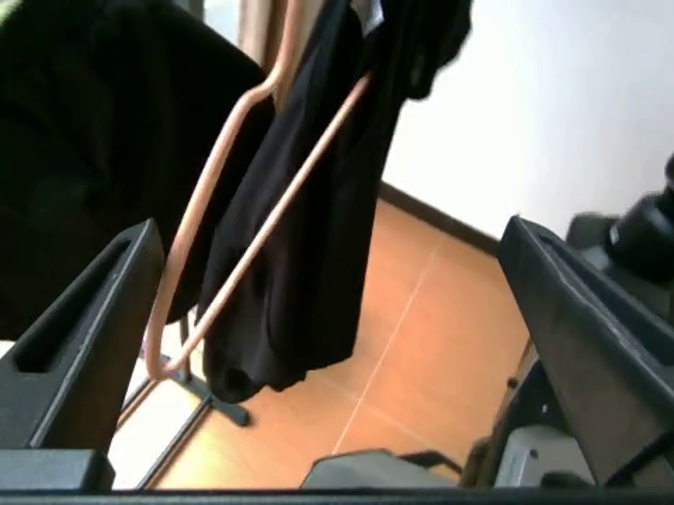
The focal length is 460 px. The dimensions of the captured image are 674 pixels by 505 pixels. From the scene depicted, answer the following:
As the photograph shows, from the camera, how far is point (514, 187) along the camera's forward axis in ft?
5.02

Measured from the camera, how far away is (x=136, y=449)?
3.605 ft

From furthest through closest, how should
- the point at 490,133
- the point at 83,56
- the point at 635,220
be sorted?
1. the point at 490,133
2. the point at 635,220
3. the point at 83,56

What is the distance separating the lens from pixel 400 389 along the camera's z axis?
137.7 centimetres

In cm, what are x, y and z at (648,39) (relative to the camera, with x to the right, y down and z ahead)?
(74.4, -51.2, 114.3)

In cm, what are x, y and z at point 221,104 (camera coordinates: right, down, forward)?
(-11.6, -14.8, 44.4)

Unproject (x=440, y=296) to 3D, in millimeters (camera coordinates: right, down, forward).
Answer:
(359, 156, 1642)

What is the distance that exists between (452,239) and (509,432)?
1426mm

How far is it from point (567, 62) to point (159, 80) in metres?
1.20

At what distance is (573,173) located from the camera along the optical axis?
4.628ft

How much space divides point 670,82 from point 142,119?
1.28 m

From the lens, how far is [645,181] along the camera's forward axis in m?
1.32

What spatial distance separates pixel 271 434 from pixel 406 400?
0.41 meters

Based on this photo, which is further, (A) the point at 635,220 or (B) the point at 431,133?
(B) the point at 431,133

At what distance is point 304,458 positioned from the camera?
1189mm

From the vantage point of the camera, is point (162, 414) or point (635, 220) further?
point (162, 414)

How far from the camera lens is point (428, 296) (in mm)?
1631

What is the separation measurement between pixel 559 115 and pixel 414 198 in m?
0.57

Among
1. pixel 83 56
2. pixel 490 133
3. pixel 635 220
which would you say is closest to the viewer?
pixel 83 56

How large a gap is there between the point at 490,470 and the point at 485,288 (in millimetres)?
1348

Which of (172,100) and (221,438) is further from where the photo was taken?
(221,438)

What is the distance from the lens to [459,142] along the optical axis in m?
1.54

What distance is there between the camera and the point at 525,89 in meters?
1.33
